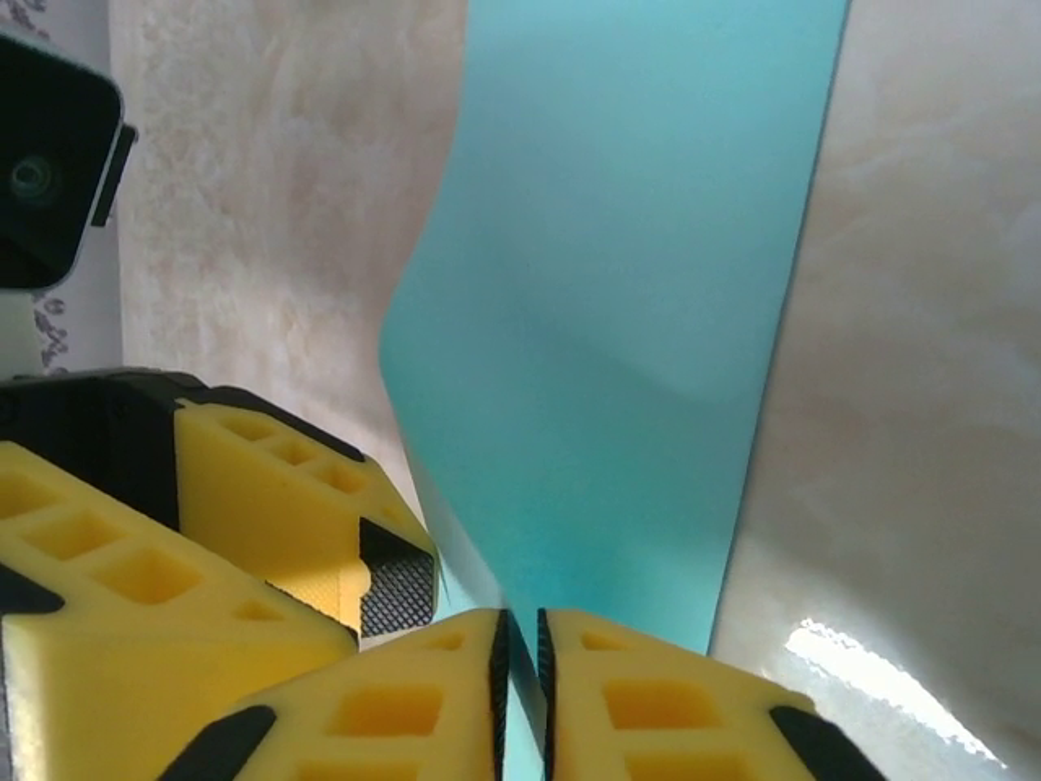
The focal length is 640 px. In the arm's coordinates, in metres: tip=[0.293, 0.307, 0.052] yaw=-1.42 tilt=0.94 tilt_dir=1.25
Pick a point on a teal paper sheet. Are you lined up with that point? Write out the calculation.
Teal paper sheet: pixel (579, 329)
Spot straight below the gripper: (691, 576)
Error right in the picture ≈ -0.028 m
Error up in the picture ≈ 0.046 m
Picture right, in the arm's axes = (cos(yaw), sin(yaw)) = (cos(-1.42), sin(-1.42)) = (0.150, -0.989)
Picture up, in the arm's axes = (-sin(yaw), cos(yaw)) = (0.989, 0.150)
Move = error right · picture right + error up · picture up = -0.028 · (0.150, -0.989) + 0.046 · (0.989, 0.150) = (0.041, 0.035) m
Target = tip + move = (0.293, 0.307) + (0.041, 0.035) = (0.334, 0.342) m
Length of the move = √(0.041² + 0.035²) = 0.054 m
Lined up (within 0.02 m)? 0.054 ≥ 0.02, so no
